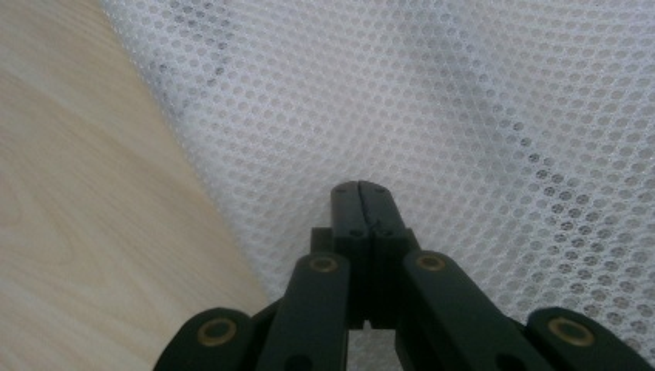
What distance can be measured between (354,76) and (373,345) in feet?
0.311

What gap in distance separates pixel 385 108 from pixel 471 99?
0.092 ft

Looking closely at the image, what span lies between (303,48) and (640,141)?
0.406 feet

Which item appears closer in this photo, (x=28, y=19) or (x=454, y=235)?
(x=454, y=235)

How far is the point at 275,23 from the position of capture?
0.133 metres

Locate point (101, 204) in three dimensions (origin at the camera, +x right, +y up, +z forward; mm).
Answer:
(-88, -8, 130)

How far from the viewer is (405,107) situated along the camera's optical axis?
4.34 inches

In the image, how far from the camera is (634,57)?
4.64 inches

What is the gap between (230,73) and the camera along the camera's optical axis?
132mm

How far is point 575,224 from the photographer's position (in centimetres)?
9.9

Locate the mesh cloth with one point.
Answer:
(464, 116)

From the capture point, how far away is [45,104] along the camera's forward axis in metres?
0.139

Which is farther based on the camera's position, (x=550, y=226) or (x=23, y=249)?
(x=23, y=249)

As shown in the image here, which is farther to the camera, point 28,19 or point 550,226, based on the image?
point 28,19

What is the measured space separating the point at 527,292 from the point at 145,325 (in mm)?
128

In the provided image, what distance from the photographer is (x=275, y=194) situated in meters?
0.102

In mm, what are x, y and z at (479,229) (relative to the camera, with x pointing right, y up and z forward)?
(45, -13, 99)

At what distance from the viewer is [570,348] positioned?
0.050 m
